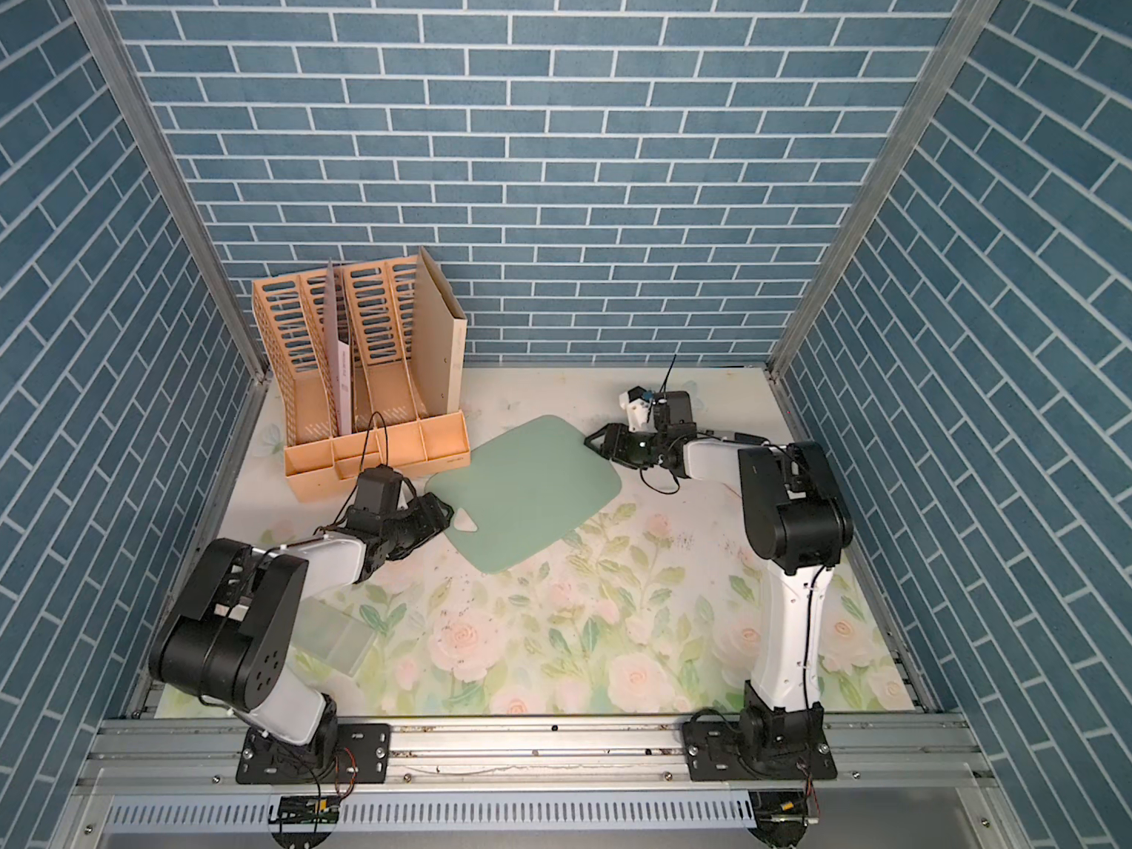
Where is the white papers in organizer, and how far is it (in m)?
(338, 361), 0.872 m
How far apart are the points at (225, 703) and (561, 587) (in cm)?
56.5
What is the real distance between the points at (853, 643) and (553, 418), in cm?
63.4
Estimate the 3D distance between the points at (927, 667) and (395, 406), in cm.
102.8
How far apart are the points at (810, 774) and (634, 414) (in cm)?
58.1
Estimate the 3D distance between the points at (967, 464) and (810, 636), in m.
0.390
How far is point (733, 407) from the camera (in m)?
1.176
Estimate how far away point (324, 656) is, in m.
0.813
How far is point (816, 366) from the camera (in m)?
1.141
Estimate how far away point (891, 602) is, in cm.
93.1
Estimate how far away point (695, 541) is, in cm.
96.4
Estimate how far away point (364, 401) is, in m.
1.060
